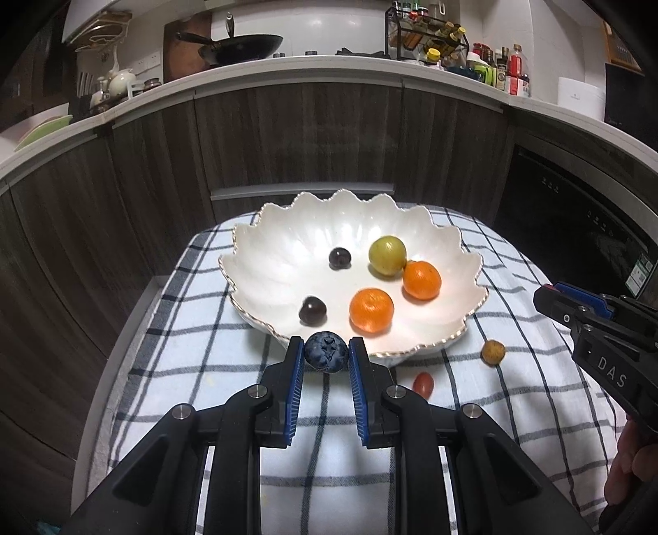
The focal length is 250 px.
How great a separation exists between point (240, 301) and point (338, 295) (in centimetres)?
12.2

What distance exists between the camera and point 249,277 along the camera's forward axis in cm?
26.7

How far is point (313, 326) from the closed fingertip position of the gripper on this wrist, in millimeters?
127

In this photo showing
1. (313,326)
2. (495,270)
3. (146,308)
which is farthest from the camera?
(146,308)

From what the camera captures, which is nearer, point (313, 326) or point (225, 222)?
point (313, 326)

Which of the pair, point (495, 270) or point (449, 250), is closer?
point (449, 250)

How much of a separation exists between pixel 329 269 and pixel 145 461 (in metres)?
0.30

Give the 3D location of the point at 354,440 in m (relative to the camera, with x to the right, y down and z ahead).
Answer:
(0.023, 0.129, 0.173)

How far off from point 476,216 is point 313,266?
2.543 feet

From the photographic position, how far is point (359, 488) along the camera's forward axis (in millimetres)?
140

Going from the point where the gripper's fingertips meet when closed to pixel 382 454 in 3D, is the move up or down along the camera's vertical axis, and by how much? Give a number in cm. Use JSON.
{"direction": "down", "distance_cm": 10.3}

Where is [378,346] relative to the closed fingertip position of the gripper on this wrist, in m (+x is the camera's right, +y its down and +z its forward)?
(0.052, 0.030, 0.106)

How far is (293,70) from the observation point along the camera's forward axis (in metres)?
0.49

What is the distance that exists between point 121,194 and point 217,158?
1.437 feet

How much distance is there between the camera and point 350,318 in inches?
9.85

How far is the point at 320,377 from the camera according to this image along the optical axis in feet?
0.72

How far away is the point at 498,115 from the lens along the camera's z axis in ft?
1.78

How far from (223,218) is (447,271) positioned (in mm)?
734

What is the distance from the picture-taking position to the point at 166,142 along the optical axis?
1.931 feet

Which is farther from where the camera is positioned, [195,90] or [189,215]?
[189,215]

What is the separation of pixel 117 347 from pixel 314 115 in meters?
1.02

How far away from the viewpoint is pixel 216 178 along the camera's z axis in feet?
2.29

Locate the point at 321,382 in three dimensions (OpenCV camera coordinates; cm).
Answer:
(-0.3, 9.3, 21.6)

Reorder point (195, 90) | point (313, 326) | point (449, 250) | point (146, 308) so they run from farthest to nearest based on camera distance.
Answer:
point (146, 308) > point (195, 90) > point (449, 250) > point (313, 326)

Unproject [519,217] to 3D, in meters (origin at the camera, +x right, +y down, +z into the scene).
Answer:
(0.626, -0.202, 0.623)

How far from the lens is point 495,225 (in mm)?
757

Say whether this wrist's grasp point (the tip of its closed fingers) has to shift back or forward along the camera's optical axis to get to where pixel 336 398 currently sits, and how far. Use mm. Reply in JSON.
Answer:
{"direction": "forward", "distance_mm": 74}
